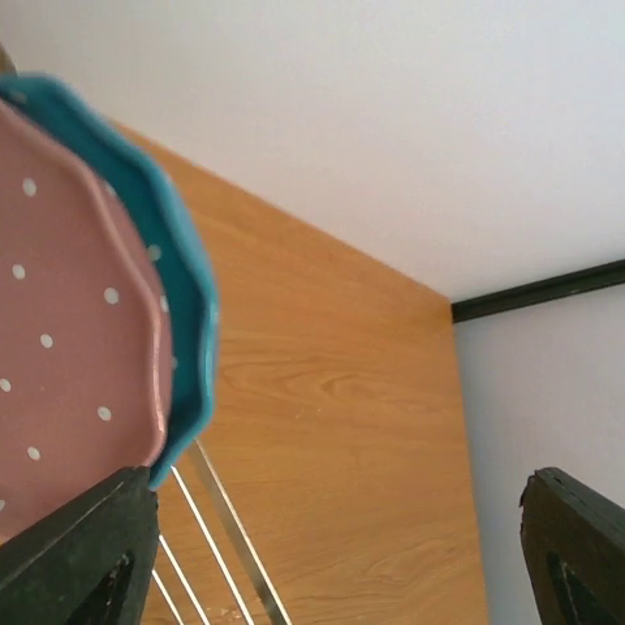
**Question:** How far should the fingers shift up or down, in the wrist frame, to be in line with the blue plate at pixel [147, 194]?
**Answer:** up 3.2 centimeters

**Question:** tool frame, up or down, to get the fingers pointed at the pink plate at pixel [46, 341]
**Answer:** down

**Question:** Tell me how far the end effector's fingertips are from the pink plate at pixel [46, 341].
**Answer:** 16.6 centimeters

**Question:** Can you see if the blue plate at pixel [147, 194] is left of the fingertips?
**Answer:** yes

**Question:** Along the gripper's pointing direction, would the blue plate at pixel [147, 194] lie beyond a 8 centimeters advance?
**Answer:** yes

